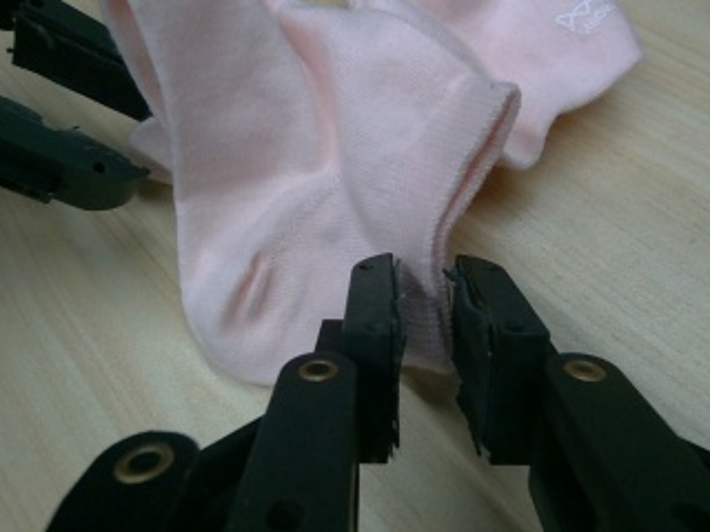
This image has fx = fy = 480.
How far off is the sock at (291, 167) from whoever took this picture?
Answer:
12.5 cm
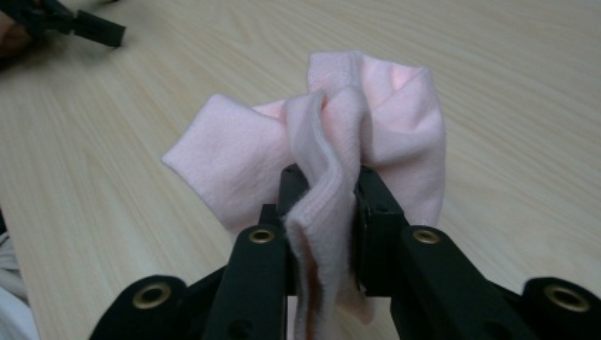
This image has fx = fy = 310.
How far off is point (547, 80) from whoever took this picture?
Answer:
23.9 cm
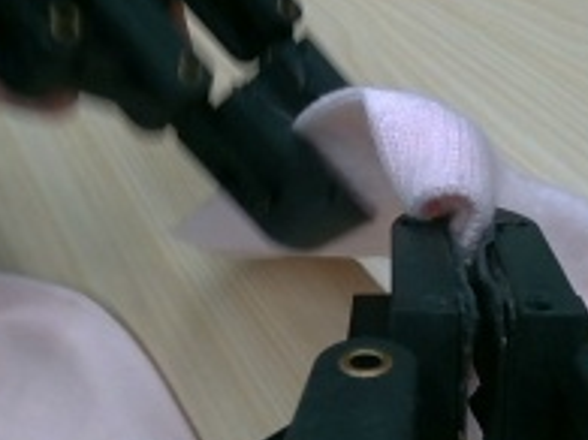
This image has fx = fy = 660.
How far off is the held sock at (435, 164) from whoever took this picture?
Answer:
9.8 cm
